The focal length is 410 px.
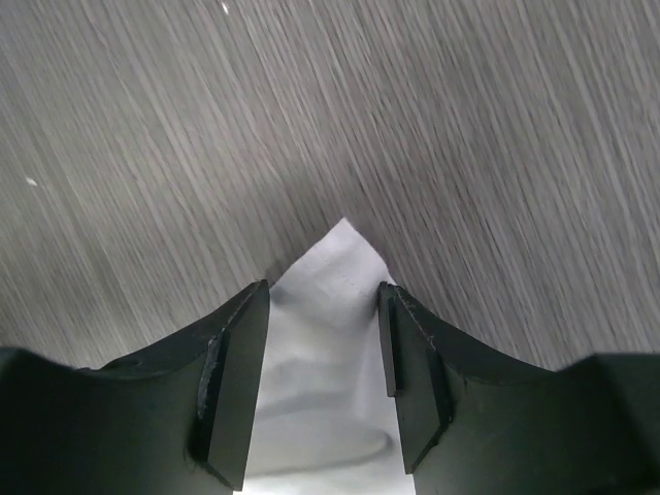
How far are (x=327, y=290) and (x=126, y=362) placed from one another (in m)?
0.09

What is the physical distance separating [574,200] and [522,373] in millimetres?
99

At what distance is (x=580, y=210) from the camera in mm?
143

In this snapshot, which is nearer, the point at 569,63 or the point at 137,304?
the point at 569,63

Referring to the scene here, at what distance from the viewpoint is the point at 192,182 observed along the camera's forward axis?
6.05 inches

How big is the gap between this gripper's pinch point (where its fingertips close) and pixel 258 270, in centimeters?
2.8

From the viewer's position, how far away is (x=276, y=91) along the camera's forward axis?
14.7 centimetres

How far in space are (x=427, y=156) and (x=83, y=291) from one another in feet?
0.48

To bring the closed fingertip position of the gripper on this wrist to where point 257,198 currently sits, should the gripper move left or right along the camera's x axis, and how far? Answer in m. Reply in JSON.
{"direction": "left", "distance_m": 0.025}

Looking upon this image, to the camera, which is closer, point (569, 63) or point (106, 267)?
point (569, 63)

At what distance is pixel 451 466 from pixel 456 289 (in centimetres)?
8.4

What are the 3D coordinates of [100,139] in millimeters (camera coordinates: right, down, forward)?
(-89, -41, 154)

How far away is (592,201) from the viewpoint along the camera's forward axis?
5.62 inches

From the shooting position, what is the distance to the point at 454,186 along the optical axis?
14.6 cm

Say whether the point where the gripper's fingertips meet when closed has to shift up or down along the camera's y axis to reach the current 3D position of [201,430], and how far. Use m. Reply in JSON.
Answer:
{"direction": "down", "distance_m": 0.017}

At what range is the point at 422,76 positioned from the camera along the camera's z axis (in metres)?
0.14

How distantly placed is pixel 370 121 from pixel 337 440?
12.5 cm

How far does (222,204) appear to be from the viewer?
0.505 ft

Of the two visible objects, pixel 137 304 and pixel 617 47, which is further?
pixel 137 304

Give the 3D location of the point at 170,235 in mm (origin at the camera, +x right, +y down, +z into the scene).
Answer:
(-63, -4, 157)

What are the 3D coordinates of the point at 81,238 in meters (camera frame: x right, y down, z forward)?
(-0.100, -0.003, 0.160)

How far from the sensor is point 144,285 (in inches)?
6.31

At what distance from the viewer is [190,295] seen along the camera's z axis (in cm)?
15.9

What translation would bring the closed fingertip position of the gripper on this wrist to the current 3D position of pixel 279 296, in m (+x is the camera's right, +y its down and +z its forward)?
(-0.017, 0.001, 0.005)

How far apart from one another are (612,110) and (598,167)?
20 millimetres
